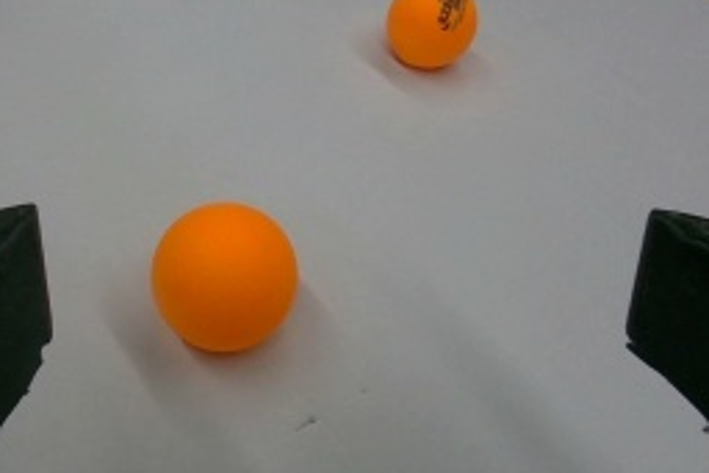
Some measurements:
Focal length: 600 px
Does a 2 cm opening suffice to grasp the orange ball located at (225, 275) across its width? no
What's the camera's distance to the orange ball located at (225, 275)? ~14.8 cm
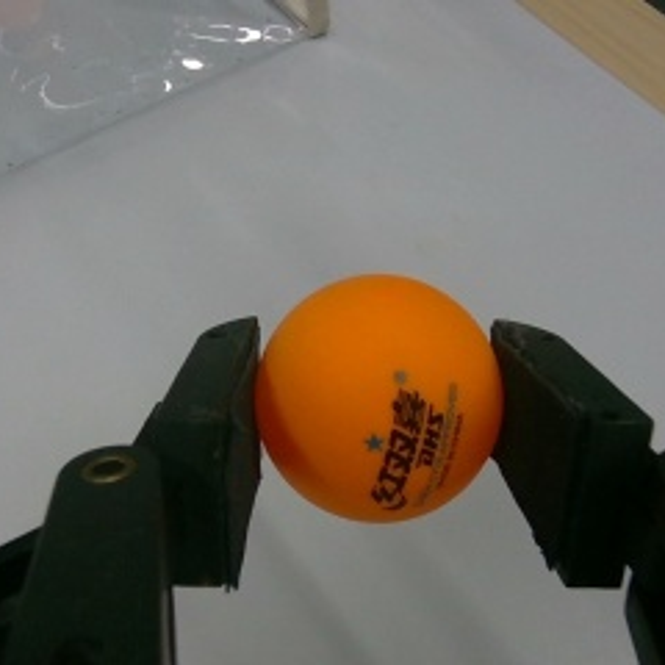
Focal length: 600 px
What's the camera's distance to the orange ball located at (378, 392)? ~6.9 cm
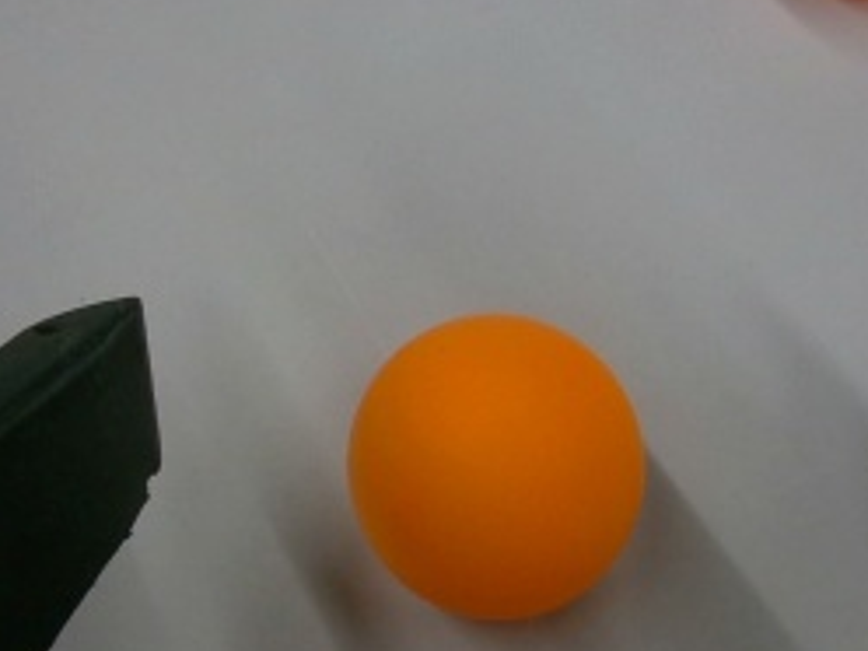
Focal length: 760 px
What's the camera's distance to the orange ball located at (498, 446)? ~8.7 cm
